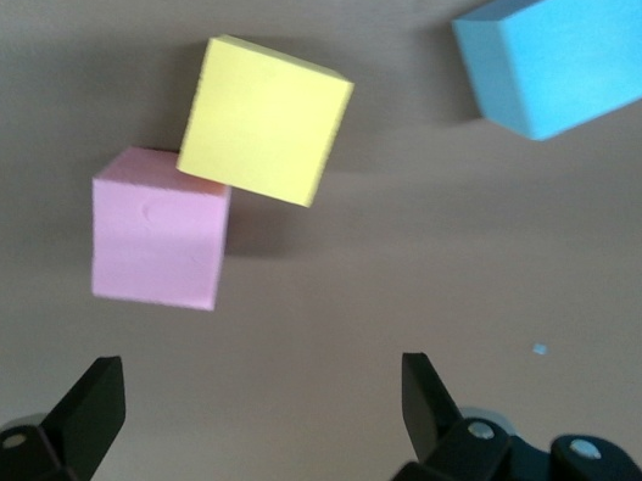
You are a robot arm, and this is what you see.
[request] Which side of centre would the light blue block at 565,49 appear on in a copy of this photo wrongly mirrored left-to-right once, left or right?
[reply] left
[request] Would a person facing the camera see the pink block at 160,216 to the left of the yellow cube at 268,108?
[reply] no
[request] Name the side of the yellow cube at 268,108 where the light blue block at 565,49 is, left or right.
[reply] right
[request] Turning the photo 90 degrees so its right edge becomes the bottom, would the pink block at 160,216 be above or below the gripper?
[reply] above
